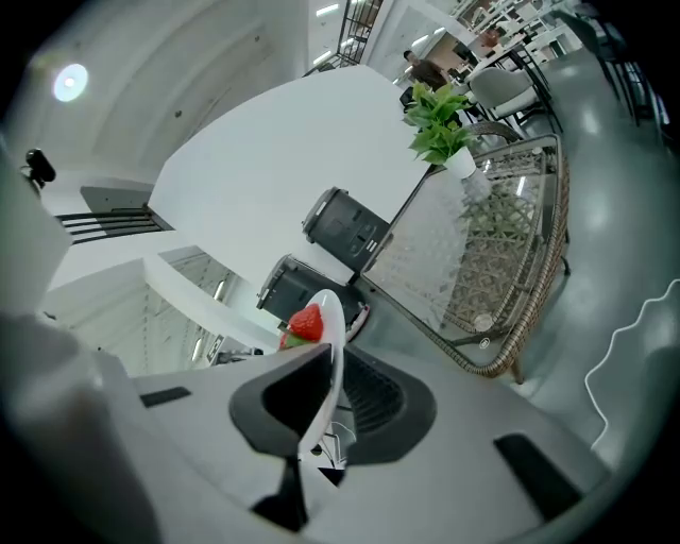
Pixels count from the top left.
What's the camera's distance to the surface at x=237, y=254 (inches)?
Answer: 79.5 in
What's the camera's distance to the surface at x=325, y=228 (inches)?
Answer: 56.1 in
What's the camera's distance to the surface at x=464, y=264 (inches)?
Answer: 12.1 in
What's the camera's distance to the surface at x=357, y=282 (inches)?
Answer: 88.2 in
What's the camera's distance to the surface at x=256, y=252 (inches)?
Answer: 79.6 in
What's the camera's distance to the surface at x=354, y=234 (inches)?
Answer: 57.1 in
